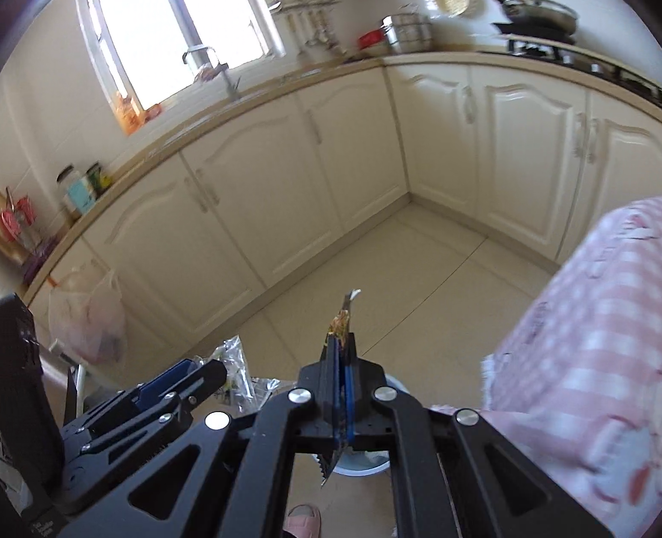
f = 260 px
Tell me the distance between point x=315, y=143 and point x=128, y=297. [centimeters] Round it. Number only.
90
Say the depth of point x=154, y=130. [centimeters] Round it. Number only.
96
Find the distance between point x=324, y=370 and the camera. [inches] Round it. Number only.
4
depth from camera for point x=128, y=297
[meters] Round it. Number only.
0.76
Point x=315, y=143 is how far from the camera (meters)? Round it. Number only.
0.90
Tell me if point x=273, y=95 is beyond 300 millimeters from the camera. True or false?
True
